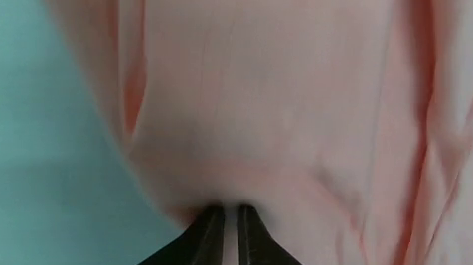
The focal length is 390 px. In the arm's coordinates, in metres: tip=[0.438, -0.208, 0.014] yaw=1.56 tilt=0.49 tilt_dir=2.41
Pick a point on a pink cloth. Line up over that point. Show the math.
Pink cloth: at (361, 82)
Going straight down, the gripper lands at: (229, 214)
Gap right in the picture ≈ 0.054 m
Gap up in the picture ≈ 0.045 m
Picture right, in the arm's axes = (cos(yaw), sin(yaw)) = (cos(1.56), sin(1.56)) = (0.011, 1.000)
Picture up, in the arm's axes = (-sin(yaw), cos(yaw)) = (-1.000, 0.011)
Move = gap right * picture right + gap up * picture up = 0.054 * (0.011, 1.000) + 0.045 * (-1.000, 0.011) = (-0.044, 0.054) m
Target = tip + move = (0.438, -0.208) + (-0.044, 0.054) = (0.394, -0.154) m
Length of the move = sqrt((-0.044)^2 + 0.054^2) = 0.070 m
Already lined up (within 0.02 m)? 0.070 >= 0.02, so no
